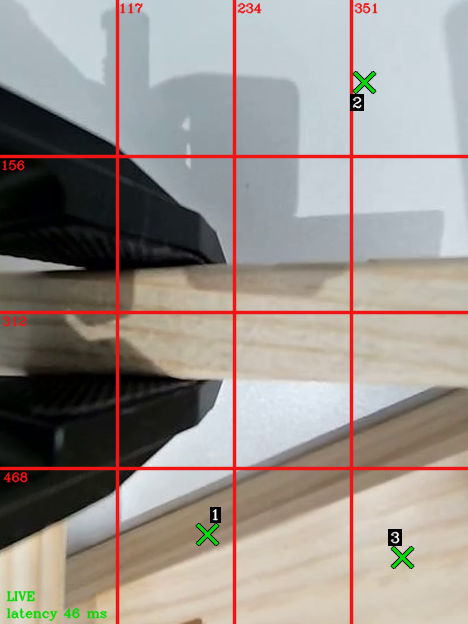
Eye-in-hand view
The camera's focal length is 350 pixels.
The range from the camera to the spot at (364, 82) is 11.1 cm.
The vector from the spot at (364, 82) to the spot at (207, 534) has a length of 14.9 cm.
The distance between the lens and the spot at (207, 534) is 10.9 cm.
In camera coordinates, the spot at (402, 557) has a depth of 9.8 cm.
